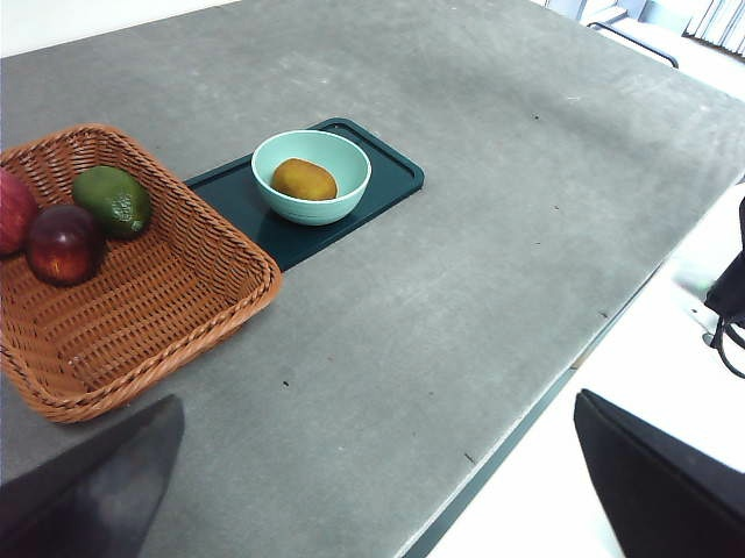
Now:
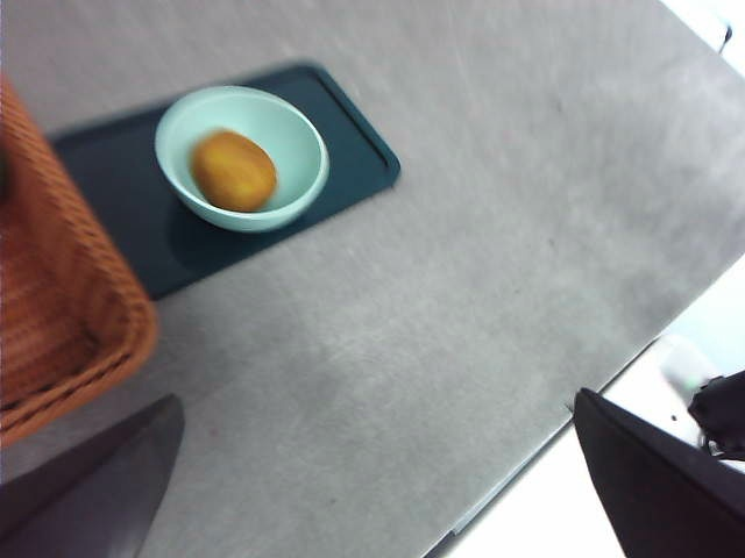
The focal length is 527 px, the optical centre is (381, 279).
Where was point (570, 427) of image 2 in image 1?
[611, 325]
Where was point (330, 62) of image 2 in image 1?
[353, 117]
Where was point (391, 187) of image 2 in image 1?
[420, 188]
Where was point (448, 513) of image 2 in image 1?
[525, 394]
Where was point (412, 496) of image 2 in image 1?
[492, 386]
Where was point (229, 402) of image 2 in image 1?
[336, 338]
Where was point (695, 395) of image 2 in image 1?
[707, 293]
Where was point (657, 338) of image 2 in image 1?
[664, 260]
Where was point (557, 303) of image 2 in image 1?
[573, 246]
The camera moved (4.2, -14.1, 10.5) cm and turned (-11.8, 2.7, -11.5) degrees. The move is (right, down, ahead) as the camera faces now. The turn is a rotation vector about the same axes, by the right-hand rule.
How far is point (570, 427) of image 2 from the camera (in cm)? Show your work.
Same point in image 1: (611, 325)
Lens distortion: small
Corrected for the turn = (611, 325) rotated by (11.8, -2.7, 11.5) degrees = (578, 259)
Parallax in y = 259 - 427 = -168 px
Pixels from centre = 259 - 279 = -20 px
Depth = (focal length · move down - pixels from centre · move ahead) / parallax = (527 · (-14.1) - (-20) · 10.5) / (-168) = (-7430.7 - (-210)) / (-168) = -7220.7 / (-168) = 43.0 cm
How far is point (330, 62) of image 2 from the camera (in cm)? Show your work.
Same point in image 1: (353, 117)
Lens distortion: small
Corrected for the turn = (353, 117) rotated by (11.8, -2.7, 11.5) degrees = (372, -17)
Parallax in y = -17 - 62 = -79 px
Pixels from centre = -17 - 279 = -296 px
Depth = (focal length · move down - pixels from centre · move ahead) / parallax = (527 · (-14.1) - (-296) · 10.5) / (-79) = (-7430.7 - (-3108)) / (-79) = -4322.7 / (-79) = 54.7 cm
